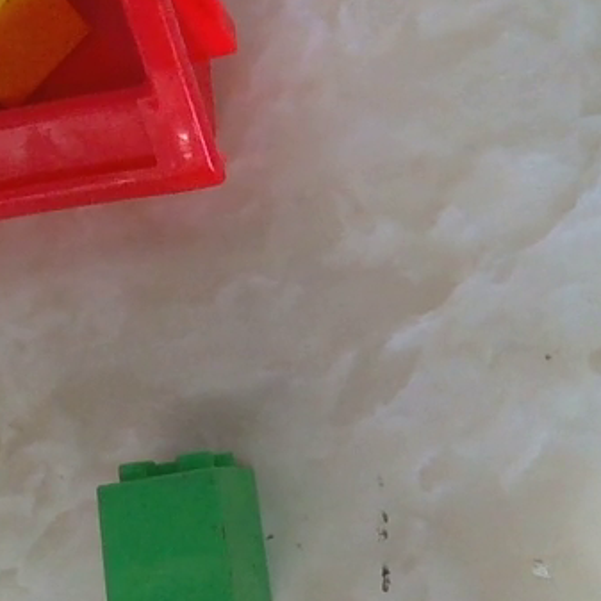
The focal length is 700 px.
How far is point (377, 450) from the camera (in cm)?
19.3
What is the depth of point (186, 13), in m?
0.192
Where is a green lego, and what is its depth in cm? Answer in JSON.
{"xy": [184, 550], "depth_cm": 16.6}
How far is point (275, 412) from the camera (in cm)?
20.1
